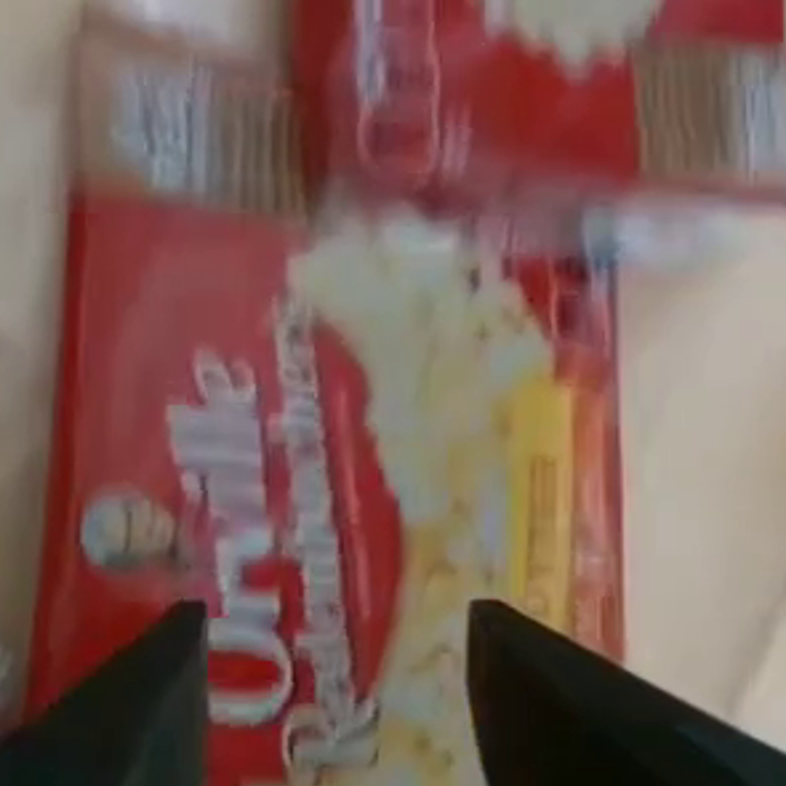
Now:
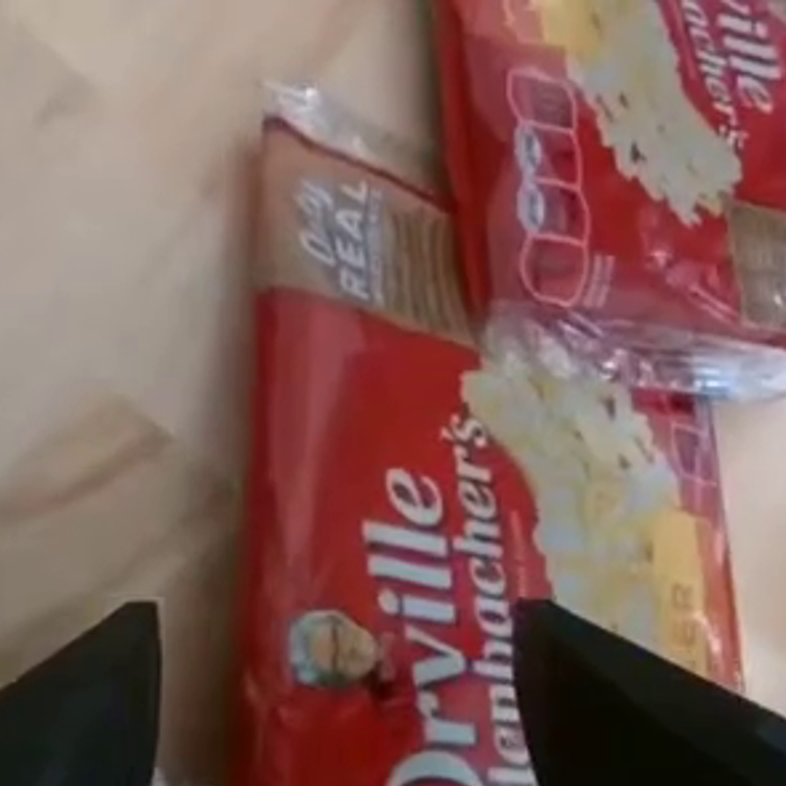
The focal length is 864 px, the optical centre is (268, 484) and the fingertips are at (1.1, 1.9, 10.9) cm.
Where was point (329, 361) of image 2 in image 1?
[140, 253]
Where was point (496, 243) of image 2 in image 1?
[334, 116]
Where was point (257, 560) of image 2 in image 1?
[57, 456]
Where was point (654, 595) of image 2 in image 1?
[508, 469]
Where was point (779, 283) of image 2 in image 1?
[698, 126]
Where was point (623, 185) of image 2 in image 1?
[493, 37]
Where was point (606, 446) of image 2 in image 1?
[463, 318]
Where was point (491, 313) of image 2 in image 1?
[329, 190]
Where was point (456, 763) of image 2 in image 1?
[259, 630]
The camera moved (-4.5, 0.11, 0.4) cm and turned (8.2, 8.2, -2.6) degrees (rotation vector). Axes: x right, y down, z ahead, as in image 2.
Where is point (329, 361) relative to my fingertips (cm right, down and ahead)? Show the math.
Same point in image 1: (140, 253)
Lens distortion: small
Without the rotation = (140, 253) rotated by (-8.2, -8.2, 2.6) degrees = (23, 368)
Disparity in x = 23 − 329 = -306 px
Pixels from centre = 23 − 268 = -245 px
Depth = (focal length × move right − pixels from centre × move ahead) / disparity = (864 × (-4.5) − (-245) × 0.4) / (-306) = (-3888 − (-98)) / (-306) = -3790 / (-306) = 12.4 cm
Right of the camera = (x − centre x) × depth / focal length = (329 − 268) × 12.4 / 864 = 0.9 cm
Down from the camera = (y − centre y) × depth / focal length = (361 − 484) × 12.4 / 864 = -1.8 cm
Offset = (right, down, depth) − fingertips = (0.9, -1.8, 12.4) − (1.1, 1.9, 10.9) = (-0.2, -3.7, 1.5) cm
Would the fingertips close on that exact spot? no
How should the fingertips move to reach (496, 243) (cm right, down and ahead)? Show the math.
Same point in image 1: (334, 116)
Lens distortion: small
Without the rotation = (334, 116) rotated by (-8.2, -8.2, 2.6) degrees = (223, 256)
Disparity in x = 223 − 496 = -273 px
Pixels from centre = 223 − 268 = -45 px
Depth = (focal length × move right − pixels from centre × move ahead) / disparity = (864 × (-4.5) − (-45) × 0.4) / (-273) = (-3888 − (-18)) / (-273) = -3870 / (-273) = 14.2 cm
Right of the camera = (x − centre x) × depth / focal length = (496 − 268) × 14.2 / 864 = 3.7 cm
Down from the camera = (y − centre y) × depth / focal length = (243 − 484) × 14.2 / 864 = -4.0 cm
Offset = (right, down, depth) − fingertips = (3.7, -4.0, 14.2) − (1.1, 1.9, 10.9) = (2.6, -5.9, 3.3) cm
Would the fingertips close on that exact spot? no
